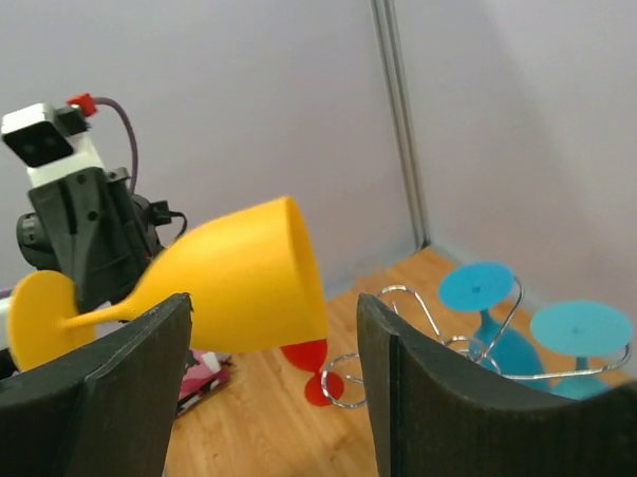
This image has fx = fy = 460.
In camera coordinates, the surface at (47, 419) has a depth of 5.9 centimetres.
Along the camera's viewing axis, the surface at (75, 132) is 35.6 centimetres out.
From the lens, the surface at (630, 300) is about 69.0 centimetres away.
